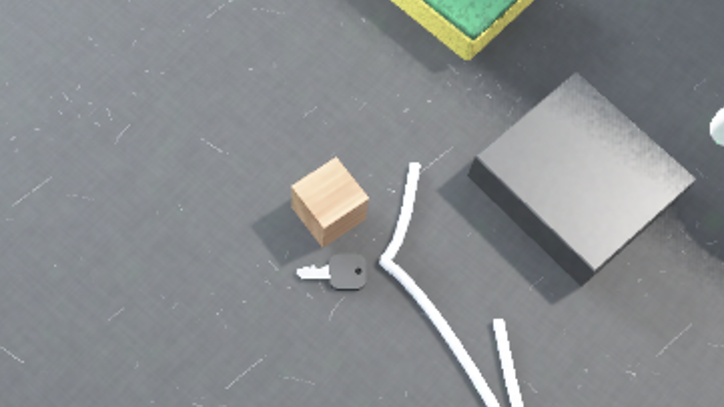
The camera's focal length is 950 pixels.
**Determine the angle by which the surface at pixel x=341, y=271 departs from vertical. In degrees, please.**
~90°

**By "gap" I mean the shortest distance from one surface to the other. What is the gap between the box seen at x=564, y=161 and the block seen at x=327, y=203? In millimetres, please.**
~66 millimetres

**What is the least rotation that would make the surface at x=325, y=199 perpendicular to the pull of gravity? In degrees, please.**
~0°

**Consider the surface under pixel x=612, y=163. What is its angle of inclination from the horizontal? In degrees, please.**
~0°

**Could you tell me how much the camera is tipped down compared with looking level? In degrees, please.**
~66°

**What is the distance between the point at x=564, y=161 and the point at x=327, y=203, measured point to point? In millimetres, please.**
~135 millimetres

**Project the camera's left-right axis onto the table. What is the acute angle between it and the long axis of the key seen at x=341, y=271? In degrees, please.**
~1°

